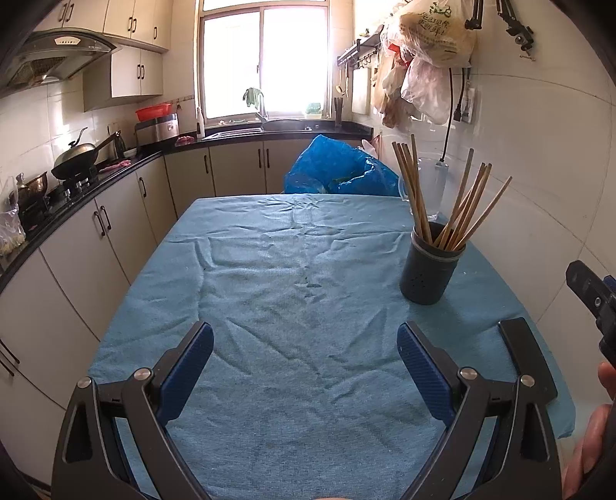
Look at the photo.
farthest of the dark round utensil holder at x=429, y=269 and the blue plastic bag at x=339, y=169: the blue plastic bag
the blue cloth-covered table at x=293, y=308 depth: 0.32 m
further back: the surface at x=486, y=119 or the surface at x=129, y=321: the surface at x=486, y=119
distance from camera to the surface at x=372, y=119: 1.31 m
